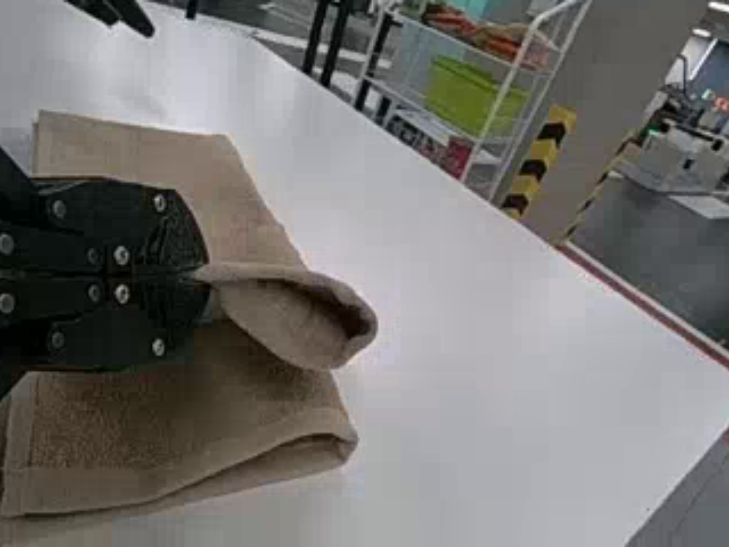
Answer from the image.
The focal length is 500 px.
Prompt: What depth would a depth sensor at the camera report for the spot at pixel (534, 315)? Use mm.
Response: 485 millimeters

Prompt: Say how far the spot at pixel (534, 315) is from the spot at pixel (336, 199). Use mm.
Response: 252 millimeters

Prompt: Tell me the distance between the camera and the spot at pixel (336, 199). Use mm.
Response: 571 millimeters

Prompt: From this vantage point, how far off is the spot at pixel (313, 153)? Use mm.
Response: 668 millimeters

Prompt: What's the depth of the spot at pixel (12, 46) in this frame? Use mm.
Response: 641 millimeters

